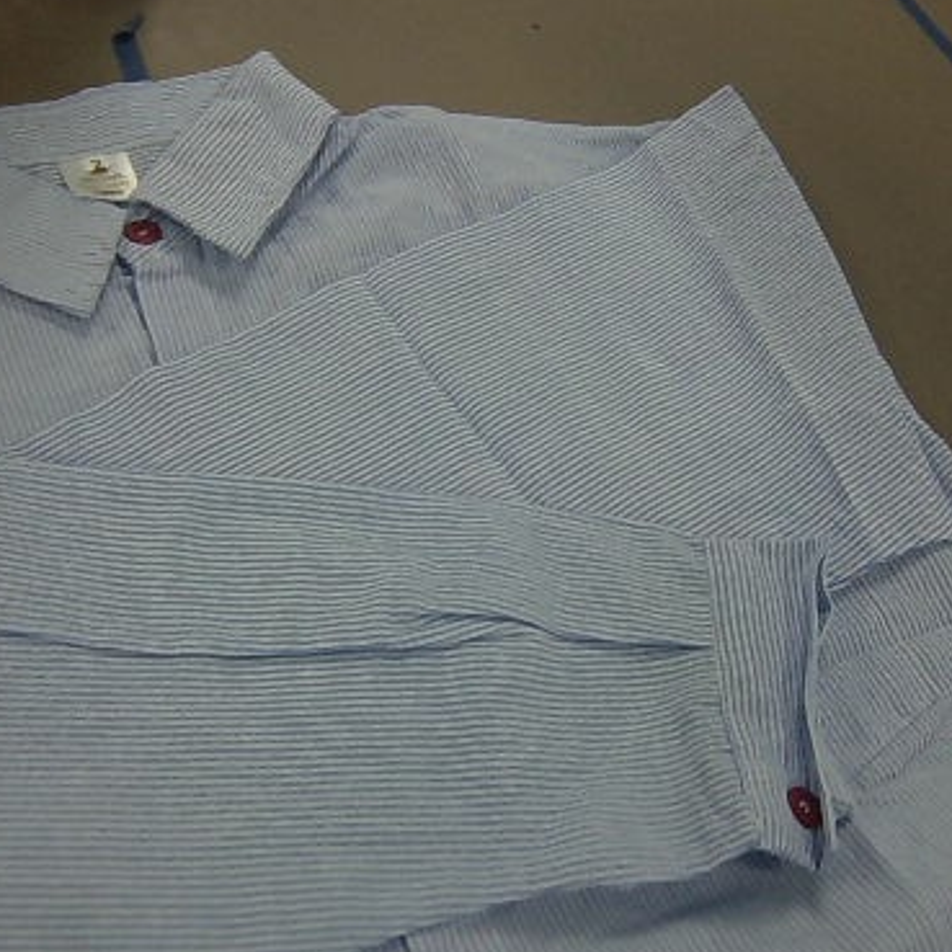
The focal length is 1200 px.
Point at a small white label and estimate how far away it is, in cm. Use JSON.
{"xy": [104, 179], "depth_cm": 45.3}
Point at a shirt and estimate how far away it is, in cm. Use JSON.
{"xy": [512, 321], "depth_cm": 45.7}
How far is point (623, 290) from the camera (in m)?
0.471
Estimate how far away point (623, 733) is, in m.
0.369
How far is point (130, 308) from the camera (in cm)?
42.6
